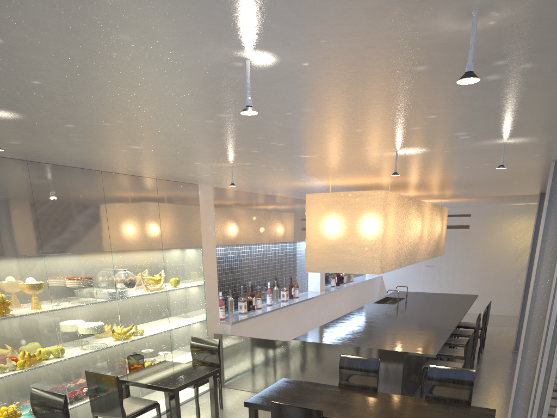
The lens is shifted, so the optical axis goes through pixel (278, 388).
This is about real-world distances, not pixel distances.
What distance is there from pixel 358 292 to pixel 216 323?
2.73m

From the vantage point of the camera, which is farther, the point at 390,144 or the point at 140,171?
the point at 140,171

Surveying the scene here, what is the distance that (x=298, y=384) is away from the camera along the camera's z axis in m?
2.02

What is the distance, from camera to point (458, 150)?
154cm

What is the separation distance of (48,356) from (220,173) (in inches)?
44.2

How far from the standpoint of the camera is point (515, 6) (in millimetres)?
552

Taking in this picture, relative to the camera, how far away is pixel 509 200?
4074 millimetres

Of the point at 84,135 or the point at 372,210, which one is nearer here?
the point at 84,135

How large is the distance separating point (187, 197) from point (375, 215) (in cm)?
102

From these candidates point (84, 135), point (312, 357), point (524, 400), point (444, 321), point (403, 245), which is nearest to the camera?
point (84, 135)

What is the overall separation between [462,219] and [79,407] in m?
4.97

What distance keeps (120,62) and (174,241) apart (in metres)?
1.74

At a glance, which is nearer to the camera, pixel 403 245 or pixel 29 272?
pixel 29 272

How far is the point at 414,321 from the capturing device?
10.2 ft

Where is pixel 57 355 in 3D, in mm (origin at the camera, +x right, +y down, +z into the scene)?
(-928, -140, 1883)

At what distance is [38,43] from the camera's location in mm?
643

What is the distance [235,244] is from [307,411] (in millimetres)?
2047

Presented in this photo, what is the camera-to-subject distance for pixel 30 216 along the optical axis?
66.6 inches

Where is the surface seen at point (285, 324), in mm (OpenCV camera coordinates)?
(55, -521, 3593)

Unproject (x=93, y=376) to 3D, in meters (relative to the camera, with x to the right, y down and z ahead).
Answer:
(-0.79, -0.05, 1.91)

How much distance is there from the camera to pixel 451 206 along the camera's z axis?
16.6ft

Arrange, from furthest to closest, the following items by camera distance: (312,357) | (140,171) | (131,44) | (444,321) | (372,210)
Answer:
(444,321) → (312,357) → (372,210) → (140,171) → (131,44)

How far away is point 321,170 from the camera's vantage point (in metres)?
2.00
